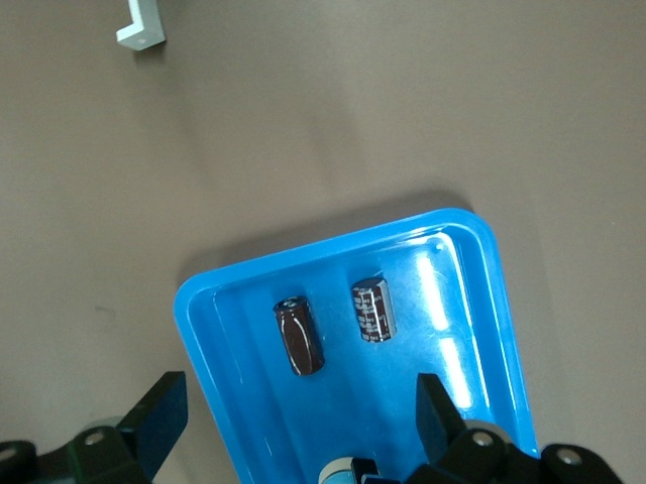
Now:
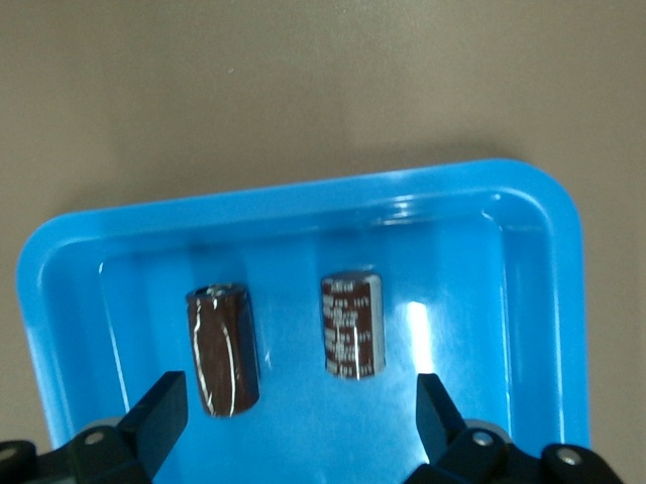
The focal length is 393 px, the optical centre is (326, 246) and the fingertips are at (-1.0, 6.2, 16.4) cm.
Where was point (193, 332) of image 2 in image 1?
[281, 330]
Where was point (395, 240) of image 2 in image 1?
[391, 257]
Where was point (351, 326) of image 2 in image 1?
[373, 313]
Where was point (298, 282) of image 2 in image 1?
[337, 290]
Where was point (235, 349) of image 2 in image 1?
[308, 336]
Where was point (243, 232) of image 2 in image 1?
[300, 267]
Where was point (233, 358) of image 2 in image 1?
[307, 341]
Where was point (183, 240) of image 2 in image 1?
[264, 277]
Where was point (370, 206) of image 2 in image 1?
[372, 244]
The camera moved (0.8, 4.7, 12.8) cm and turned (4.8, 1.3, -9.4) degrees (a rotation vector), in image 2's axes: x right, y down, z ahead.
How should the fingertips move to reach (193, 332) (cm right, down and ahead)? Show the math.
In image 1: (281, 330)
Lens distortion: small
With the camera's turn undone = (281, 330) rotated by (-4.8, -1.3, 9.4) degrees = (255, 356)
Disparity in x = 255 - 193 = 62 px
Pixels from centre = 255 - 326 = -71 px
Depth = (focal length * move right - pixels from centre * move ahead) / disparity = (393 * 0.8 - (-71) * 12.8) / 62 = (314.4 - (-908.8)) / 62 = 1223.2 / 62 = 19.7 cm
Right of the camera = (x - centre x) * depth / focal length = (193 - 326) * 19.7 / 393 = -6.7 cm
Down from the camera = (y - centre y) * depth / focal length = (332 - 246) * 19.7 / 393 = 4.3 cm
From the fingertips = (right, down, depth) - fingertips = (-6.7, 4.3, 19.7) - (-1.0, 6.2, 16.4) = (-5.7, -1.9, 3.3) cm
Between the fingers? no
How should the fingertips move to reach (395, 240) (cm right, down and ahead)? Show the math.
In image 1: (391, 257)
Lens distortion: small
With the camera's turn undone = (391, 257) rotated by (-4.8, -1.3, 9.4) degrees = (377, 300)
Disparity in y = 300 - 240 = 60 px
Pixels from centre = 300 - 246 = 54 px
Depth = (focal length * move down - pixels from centre * move ahead) / disparity = (393 * 4.7 - 54 * 12.8) / 60 = (1847.1 - 691.2) / 60 = 1155.9 / 60 = 19.3 cm
Right of the camera = (x - centre x) * depth / focal length = (395 - 326) * 19.3 / 393 = 3.4 cm
Down from the camera = (y - centre y) * depth / focal length = (240 - 246) * 19.3 / 393 = -0.3 cm
From the fingertips = (right, down, depth) - fingertips = (3.4, -0.3, 19.3) - (-1.0, 6.2, 16.4) = (4.4, -6.5, 2.9) cm
Between the fingers? no
